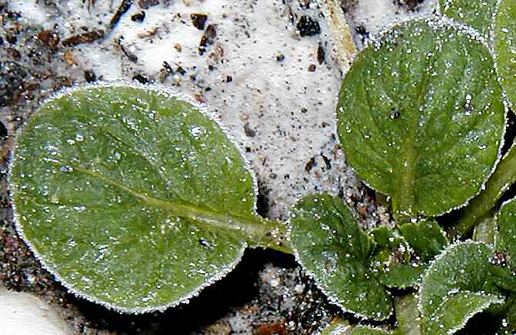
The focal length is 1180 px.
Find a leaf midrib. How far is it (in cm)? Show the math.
Location: (196, 212)
Endpoints: (74, 170), (264, 234)
Span in the image = √((264 − 74)² + (234 − 170)²) = 200 px
Physical span ≈ 1.7 cm
Depth = focal length × physical span / span in the image = 1180 × 1.7 / 200 = 10.0 cm
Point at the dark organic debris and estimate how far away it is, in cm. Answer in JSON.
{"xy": [83, 38], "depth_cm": 11.1}
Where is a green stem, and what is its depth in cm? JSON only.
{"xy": [485, 229], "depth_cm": 10.6}
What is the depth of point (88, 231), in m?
0.096
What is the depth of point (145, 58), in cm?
11.2
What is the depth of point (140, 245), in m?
0.097
